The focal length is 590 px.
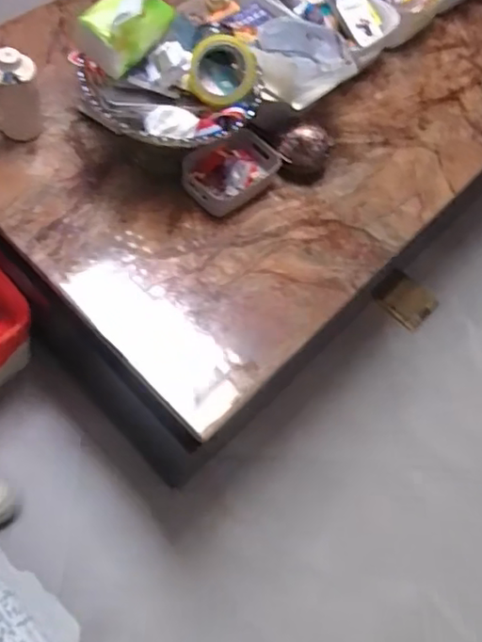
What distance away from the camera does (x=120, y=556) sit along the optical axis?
118.9 cm

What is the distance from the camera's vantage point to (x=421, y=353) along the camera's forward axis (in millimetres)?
1511

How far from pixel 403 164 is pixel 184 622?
96.7 cm

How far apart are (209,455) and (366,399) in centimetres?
40.2

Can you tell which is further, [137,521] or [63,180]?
[137,521]

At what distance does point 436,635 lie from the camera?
122.8cm

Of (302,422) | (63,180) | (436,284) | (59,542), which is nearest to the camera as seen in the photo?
(63,180)

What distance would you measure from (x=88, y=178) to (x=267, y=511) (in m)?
0.767

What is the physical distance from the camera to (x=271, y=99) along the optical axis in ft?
3.362

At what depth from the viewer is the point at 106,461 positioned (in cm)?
126.1

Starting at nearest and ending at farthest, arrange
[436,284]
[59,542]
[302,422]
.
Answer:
1. [59,542]
2. [302,422]
3. [436,284]

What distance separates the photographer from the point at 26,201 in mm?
1003

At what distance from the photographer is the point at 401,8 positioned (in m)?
1.271

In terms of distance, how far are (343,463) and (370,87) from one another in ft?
2.698

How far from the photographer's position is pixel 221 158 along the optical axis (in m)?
1.039

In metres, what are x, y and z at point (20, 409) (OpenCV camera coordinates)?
(-0.483, 0.191, 1.270)

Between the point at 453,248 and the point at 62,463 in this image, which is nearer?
the point at 62,463

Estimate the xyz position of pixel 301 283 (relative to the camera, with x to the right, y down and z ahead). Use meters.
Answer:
(0.100, -0.065, 1.011)

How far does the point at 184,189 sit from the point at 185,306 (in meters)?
0.235

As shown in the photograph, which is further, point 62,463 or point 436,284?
point 436,284

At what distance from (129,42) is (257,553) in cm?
97.8

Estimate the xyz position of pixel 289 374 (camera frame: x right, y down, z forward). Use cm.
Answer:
(10.7, 11.8, 137.8)

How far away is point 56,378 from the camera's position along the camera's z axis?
4.207 ft
